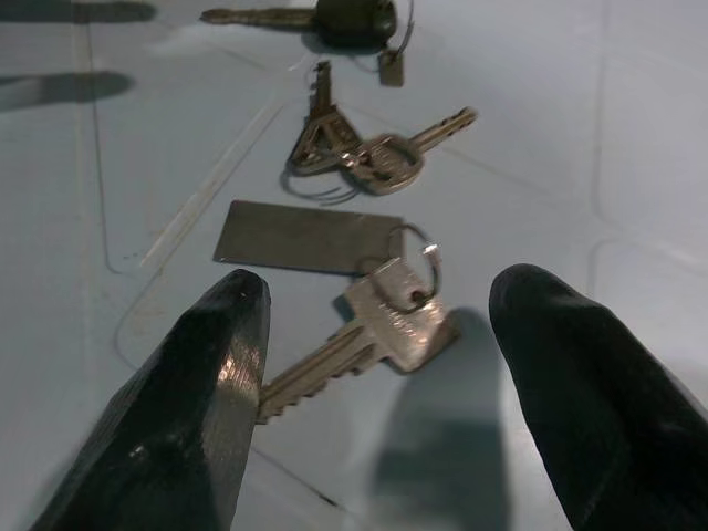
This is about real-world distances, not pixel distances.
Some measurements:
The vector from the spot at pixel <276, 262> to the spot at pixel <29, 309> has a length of 58 mm.
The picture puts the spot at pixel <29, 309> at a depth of 105 mm.
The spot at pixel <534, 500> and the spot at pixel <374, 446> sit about 33 mm from each other.
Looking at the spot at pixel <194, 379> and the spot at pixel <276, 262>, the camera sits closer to the spot at pixel <194, 379>.
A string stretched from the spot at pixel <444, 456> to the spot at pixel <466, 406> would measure 12 mm.
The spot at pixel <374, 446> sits 94 mm from the camera.
